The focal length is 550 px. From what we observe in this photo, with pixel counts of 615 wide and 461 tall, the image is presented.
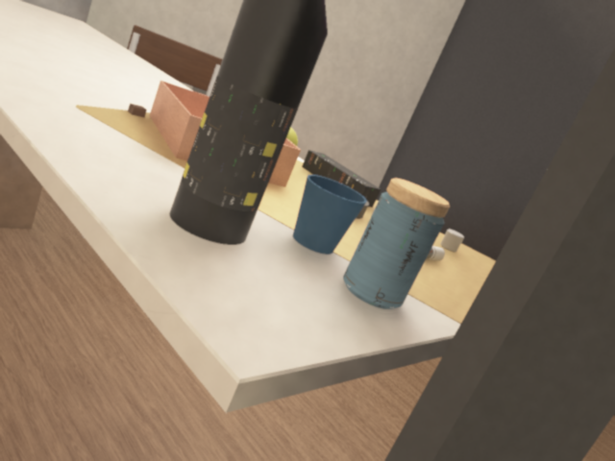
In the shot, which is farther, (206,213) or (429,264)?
(429,264)

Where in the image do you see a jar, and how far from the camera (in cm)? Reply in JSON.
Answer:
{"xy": [395, 244], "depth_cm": 55.0}

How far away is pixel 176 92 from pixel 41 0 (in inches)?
45.65

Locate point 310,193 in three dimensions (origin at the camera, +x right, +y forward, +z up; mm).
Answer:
(4, 639, 43)

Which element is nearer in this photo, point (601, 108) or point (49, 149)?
point (601, 108)

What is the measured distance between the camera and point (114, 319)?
71.95 inches

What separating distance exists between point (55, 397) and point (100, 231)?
3.643ft

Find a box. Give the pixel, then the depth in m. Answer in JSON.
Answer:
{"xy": [340, 175], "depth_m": 1.013}

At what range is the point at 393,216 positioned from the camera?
0.548m

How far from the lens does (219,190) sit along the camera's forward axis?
1.785 feet

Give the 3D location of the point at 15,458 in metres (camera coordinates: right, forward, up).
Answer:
(-0.644, 1.205, -0.504)

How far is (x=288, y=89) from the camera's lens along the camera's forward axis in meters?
0.524

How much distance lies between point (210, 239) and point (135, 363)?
4.078 feet

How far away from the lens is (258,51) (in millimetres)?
504

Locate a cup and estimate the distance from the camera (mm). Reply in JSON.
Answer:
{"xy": [326, 213], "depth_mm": 634}

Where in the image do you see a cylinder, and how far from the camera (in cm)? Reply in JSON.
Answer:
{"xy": [452, 240], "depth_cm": 93.1}

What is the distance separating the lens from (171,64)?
2461mm

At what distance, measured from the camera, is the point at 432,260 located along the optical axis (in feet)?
2.737

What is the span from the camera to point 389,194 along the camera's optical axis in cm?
56.1

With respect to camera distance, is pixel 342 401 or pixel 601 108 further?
pixel 342 401

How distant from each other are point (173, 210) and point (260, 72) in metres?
0.173
